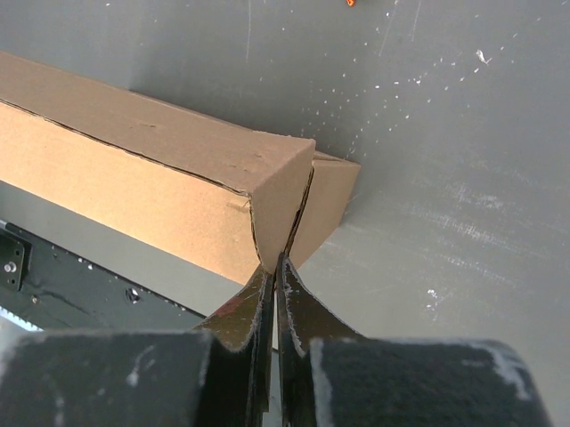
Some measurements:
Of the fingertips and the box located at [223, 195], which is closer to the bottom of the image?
the fingertips
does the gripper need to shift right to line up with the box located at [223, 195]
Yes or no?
no
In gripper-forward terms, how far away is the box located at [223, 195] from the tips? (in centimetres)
1.5 cm
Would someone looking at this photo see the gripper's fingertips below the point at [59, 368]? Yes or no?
no
